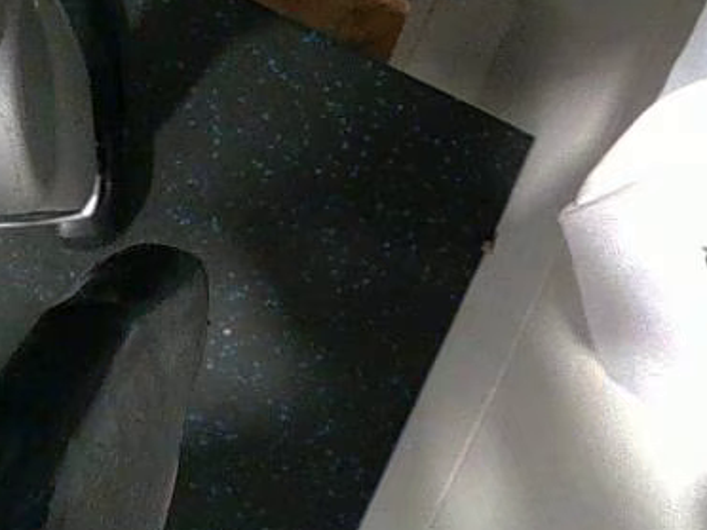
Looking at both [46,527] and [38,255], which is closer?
[46,527]

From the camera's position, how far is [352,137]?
60.8cm

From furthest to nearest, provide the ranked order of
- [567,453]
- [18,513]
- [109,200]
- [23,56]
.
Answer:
[109,200]
[567,453]
[23,56]
[18,513]

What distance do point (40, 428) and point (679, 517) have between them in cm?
31.6

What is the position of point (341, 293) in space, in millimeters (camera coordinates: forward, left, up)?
(642, 10, -22)

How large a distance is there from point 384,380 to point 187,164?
0.25 meters

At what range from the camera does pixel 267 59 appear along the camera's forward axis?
1.886 ft

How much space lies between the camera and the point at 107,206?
0.57 metres

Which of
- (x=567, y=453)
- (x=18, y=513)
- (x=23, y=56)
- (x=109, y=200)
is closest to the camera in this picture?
(x=18, y=513)

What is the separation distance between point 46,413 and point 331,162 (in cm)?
55.4

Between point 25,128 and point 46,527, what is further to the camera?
point 25,128

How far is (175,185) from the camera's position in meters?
0.59

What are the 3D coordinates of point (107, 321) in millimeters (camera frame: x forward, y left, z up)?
(75, 24, -5)

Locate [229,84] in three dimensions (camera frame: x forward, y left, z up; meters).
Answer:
(0.575, 0.094, 0.137)

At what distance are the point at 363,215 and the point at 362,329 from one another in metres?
0.10

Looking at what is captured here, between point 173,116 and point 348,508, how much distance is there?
36.2cm

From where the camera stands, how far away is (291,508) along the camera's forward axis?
0.68 metres

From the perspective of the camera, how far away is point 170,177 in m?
0.59

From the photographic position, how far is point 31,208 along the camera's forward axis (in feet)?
0.78

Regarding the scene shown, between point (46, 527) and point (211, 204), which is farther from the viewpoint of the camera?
point (211, 204)

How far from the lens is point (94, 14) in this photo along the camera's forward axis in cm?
53.5

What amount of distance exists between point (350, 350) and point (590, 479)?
0.967 ft

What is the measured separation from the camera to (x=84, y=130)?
34.7 centimetres
